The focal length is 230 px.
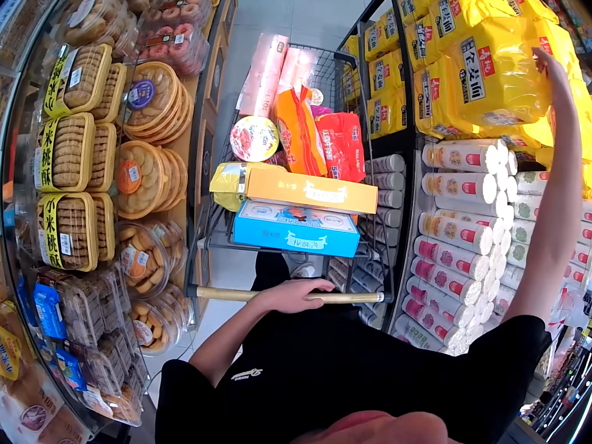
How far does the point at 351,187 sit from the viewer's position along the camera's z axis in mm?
484

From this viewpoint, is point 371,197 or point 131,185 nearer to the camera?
point 371,197

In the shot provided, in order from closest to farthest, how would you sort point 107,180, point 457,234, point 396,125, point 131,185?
point 107,180 → point 457,234 → point 131,185 → point 396,125

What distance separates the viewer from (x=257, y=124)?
0.59 metres

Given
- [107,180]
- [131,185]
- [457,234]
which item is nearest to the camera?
[107,180]

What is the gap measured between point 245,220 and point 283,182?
0.375 feet

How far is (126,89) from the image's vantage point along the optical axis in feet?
1.31

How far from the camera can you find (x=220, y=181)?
1.834 ft

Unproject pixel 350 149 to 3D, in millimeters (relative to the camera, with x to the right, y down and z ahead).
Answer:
(142, -187, 571)

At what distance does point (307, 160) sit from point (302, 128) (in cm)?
7.6

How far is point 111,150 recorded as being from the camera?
1.265ft

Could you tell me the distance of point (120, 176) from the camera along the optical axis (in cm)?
53.4

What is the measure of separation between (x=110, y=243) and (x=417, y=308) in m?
0.85

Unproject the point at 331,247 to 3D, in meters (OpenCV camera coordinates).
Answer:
(0.078, 0.056, 0.512)

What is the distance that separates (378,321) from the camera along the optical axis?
0.81 m

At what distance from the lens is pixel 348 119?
1.776 feet

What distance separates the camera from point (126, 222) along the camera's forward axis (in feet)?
1.86

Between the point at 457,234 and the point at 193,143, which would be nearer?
the point at 457,234

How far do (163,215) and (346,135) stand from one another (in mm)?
711

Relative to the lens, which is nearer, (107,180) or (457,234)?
(107,180)

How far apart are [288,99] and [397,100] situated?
51.6 cm

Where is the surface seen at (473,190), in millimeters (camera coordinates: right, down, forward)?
(413, -74, 426)

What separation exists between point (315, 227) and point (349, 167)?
19.5 cm
